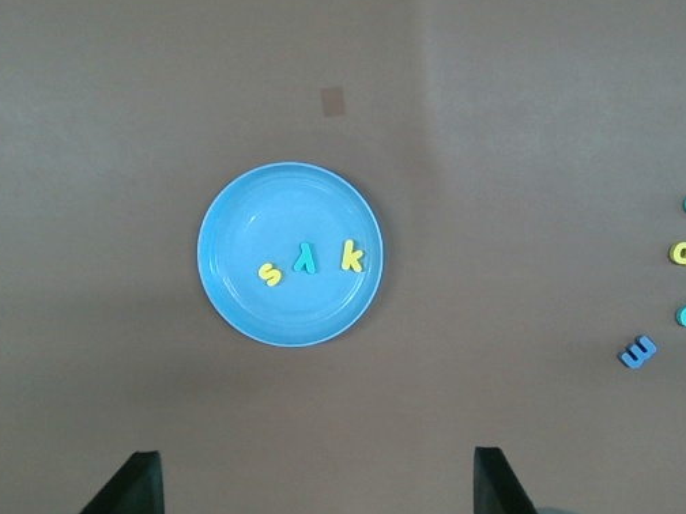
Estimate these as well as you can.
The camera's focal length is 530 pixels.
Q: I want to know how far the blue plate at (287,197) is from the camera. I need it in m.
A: approximately 0.572 meters
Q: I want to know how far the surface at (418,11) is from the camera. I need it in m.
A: approximately 0.550 meters
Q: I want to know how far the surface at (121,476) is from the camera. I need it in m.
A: approximately 0.134 meters
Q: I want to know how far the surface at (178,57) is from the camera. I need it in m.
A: approximately 0.563 meters
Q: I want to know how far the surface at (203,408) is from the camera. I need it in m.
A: approximately 0.610 meters
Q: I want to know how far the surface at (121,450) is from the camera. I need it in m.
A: approximately 0.619 meters
